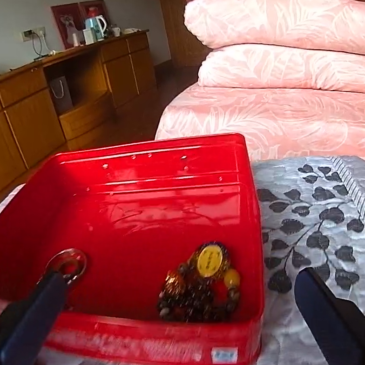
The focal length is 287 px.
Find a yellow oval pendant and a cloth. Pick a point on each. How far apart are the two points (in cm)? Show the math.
Yellow oval pendant: pixel (211, 260), depth ~ 23.4 cm
Cloth: pixel (319, 244), depth ~ 24.4 cm
Difference in the image plane ~ 10.6 cm
Depth difference = 24.4 - 23.4 = 1.0 cm
Total distance = sqrt(difference in the image plane**2 + depth difference**2) = sqrt(10.6**2 + 1.0**2) = 10.6 cm
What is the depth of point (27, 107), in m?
1.553
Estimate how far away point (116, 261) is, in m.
0.275
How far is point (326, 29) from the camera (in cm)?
64.6
